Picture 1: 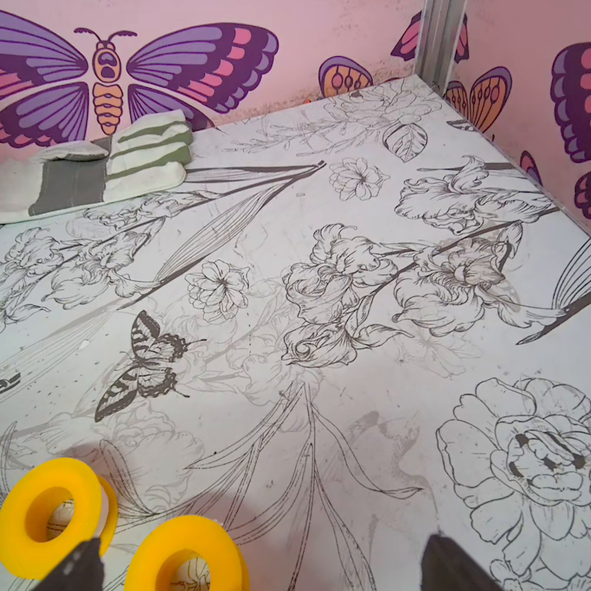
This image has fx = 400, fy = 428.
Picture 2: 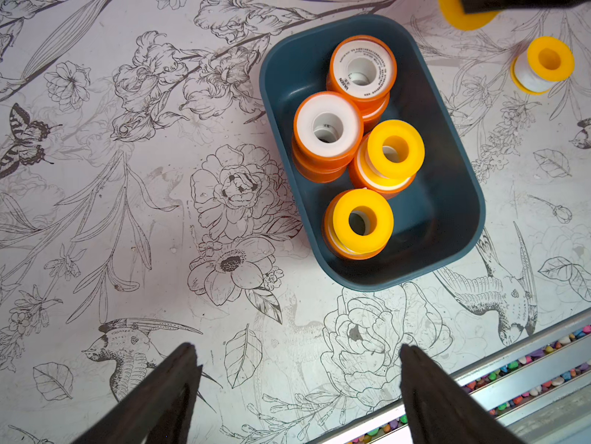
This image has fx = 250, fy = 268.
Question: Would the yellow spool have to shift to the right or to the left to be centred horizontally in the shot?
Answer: left

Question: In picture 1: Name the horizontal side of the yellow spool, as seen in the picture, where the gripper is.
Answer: right

